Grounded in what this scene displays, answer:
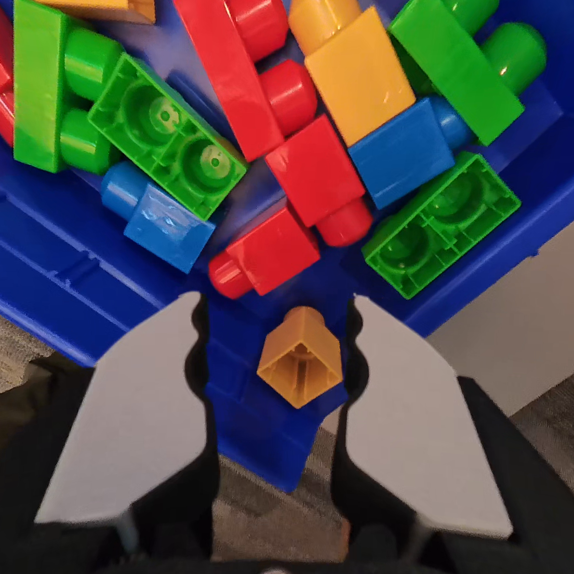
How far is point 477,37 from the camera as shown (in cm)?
18.7

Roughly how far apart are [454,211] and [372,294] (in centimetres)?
6.1

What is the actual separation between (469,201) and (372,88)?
0.077m

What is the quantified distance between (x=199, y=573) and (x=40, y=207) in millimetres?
182

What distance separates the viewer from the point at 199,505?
6.9cm

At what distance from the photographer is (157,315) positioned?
0.109 m

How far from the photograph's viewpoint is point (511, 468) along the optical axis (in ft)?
0.223

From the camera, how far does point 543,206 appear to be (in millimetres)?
168

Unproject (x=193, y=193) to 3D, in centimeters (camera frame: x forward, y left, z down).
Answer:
(19.5, 4.6, -4.3)

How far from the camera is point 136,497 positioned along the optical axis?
60 millimetres

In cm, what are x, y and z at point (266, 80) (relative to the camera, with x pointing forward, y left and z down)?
(17.5, 0.8, -8.6)

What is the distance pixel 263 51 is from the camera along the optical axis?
17.6 centimetres

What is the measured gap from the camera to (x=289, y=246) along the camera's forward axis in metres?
0.196

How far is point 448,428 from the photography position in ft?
0.250

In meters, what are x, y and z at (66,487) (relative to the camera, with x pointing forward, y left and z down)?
(0.061, 0.037, 0.034)
